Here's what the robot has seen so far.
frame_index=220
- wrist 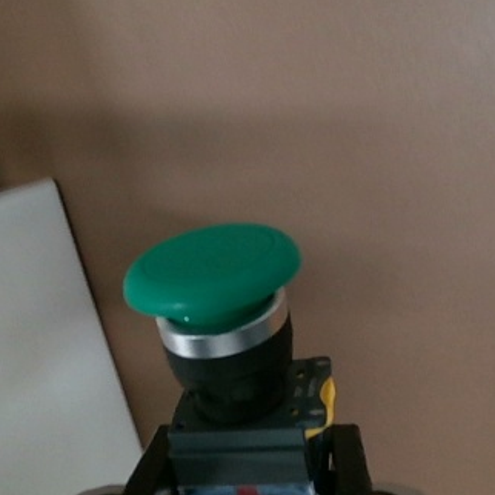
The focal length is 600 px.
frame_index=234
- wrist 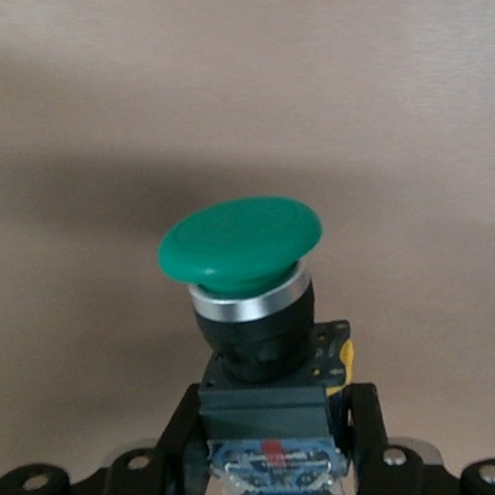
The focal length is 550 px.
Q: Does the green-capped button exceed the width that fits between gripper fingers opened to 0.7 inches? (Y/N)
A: Y
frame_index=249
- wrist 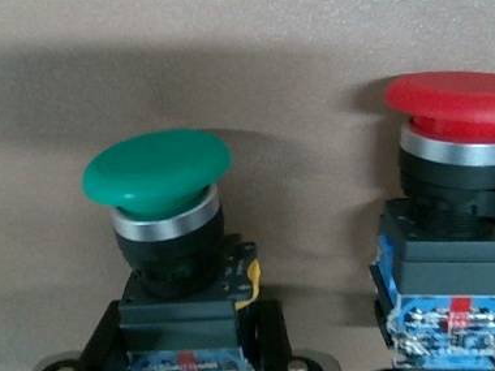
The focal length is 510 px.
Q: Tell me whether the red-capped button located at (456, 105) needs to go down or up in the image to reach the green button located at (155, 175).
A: Down
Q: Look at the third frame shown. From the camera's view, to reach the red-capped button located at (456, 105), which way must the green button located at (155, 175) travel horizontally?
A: Right
